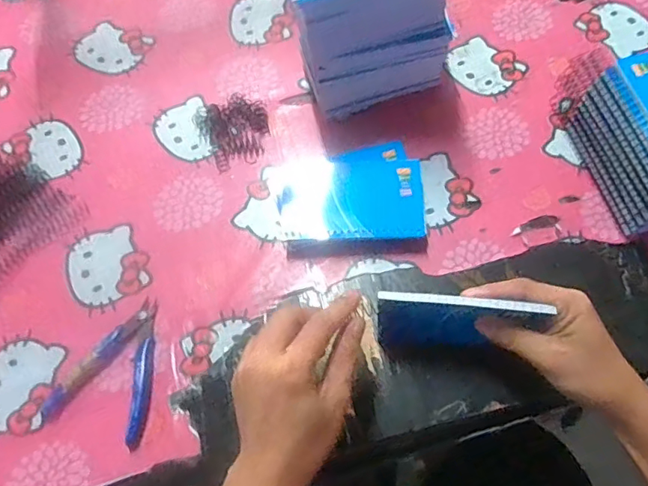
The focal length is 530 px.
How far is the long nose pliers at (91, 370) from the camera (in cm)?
46.0
